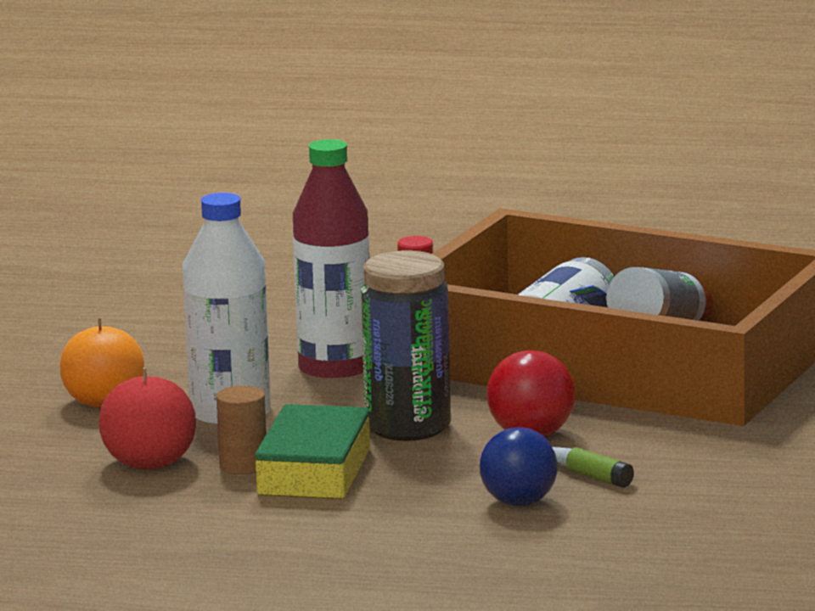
1. need width of the cylinder @ (240, 428)
(Unit: feet) Leave out the unit.
0.1
2. Longest visible extent of the bottle @ (329, 266)? (Unit: feet) Leave out the unit.
0.6
3. Looking at the bottle @ (329, 266), how wide is it? (Unit: feet) Leave out the unit.
0.2
